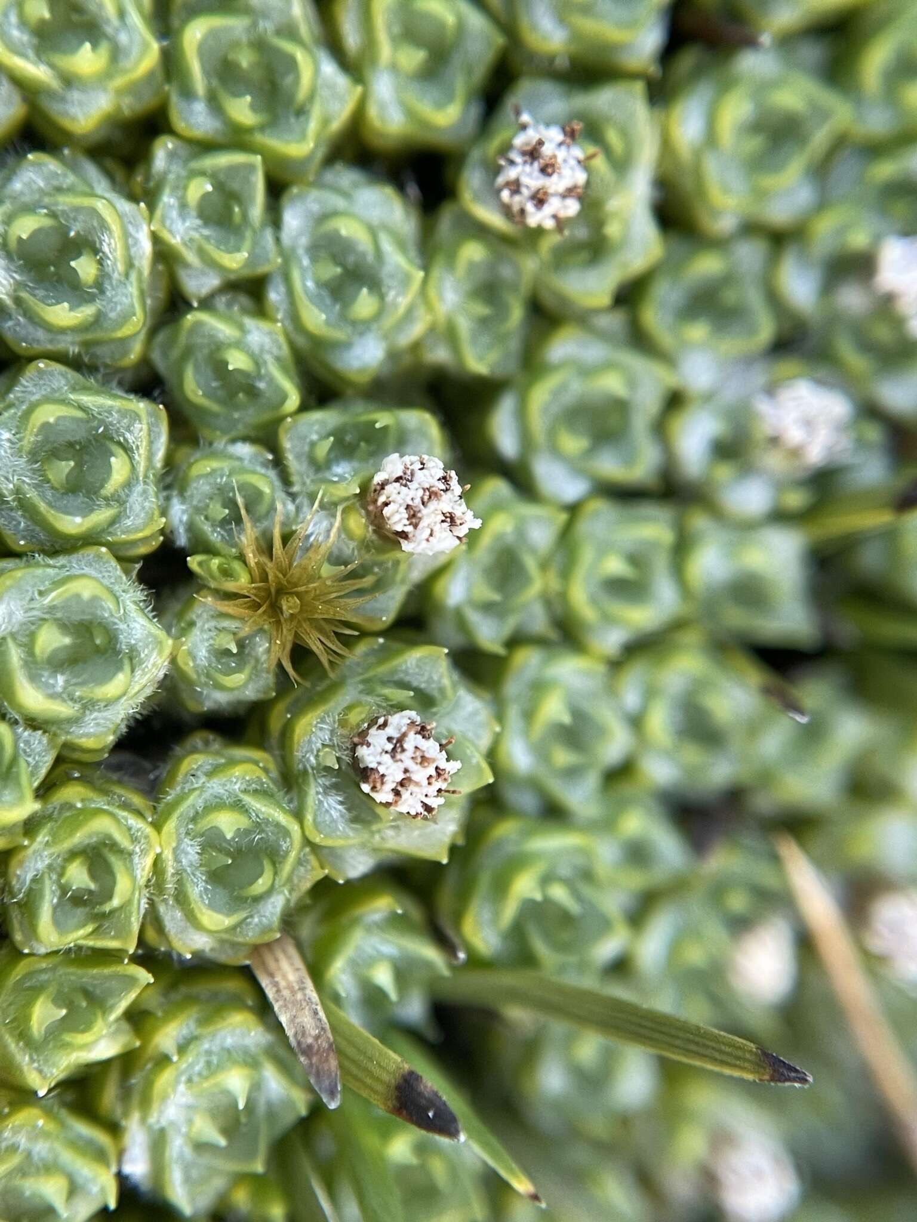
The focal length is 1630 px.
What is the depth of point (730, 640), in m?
0.068
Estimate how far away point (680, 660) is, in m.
0.065
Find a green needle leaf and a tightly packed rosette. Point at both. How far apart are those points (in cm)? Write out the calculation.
Green needle leaf: at (619, 1023), depth: about 5.5 cm
Tightly packed rosette: at (375, 769), depth: about 5.4 cm
Gap in the image plane: about 1.2 cm
Depth gap = 5.5 - 5.4 = 0.1 cm
Distance = sqrt(gap in the image plane^2 + depth gap^2) = sqrt(1.2^2 + 0.1^2) = 1.2 cm
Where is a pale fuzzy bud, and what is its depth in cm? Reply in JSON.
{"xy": [542, 175], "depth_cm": 5.8}
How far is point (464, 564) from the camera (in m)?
0.059
